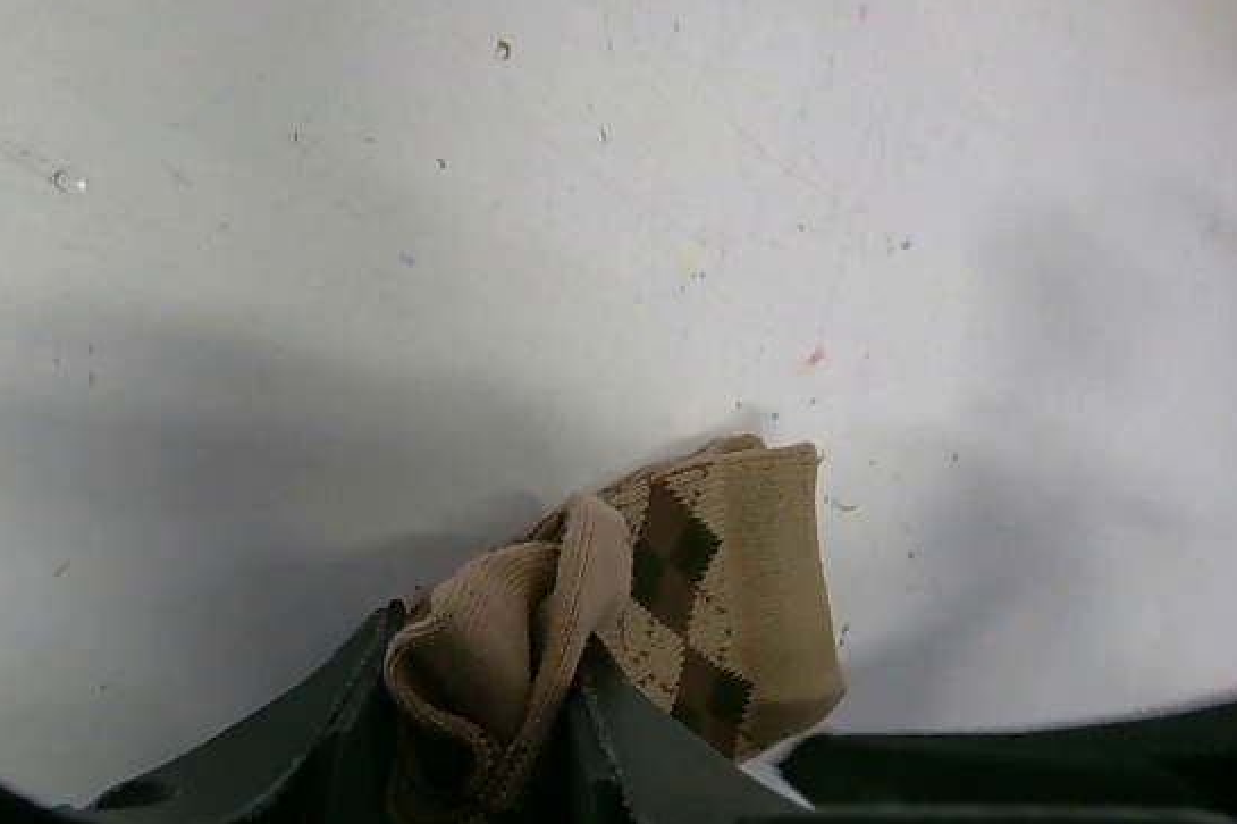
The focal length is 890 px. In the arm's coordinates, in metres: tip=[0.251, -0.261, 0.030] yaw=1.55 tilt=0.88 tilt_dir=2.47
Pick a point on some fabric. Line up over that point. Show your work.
Fabric: at (688, 561)
Spot straight below the gripper: (485, 633)
Offset right in the image ≈ 0.058 m
Offset up in the image ≈ 0.002 m
Image right, in the arm's axes = (cos(yaw), sin(yaw)) = (cos(1.55), sin(1.55)) = (0.021, 1.000)
Image up, in the arm's axes = (-sin(yaw), cos(yaw)) = (-1.000, 0.021)
Move = offset right × image right + offset up × image up = 0.058 × (0.021, 1.000) + 0.002 × (-1.000, 0.021) = (-0.001, 0.058) m
New position = tip + move = (0.251, -0.261) + (-0.001, 0.058) = (0.250, -0.203) m
Length of the move = √((-0.001)² + 0.058²) = 0.058 m
Lined up already (within 0.02 m)? 0.058 ≥ 0.02, so no
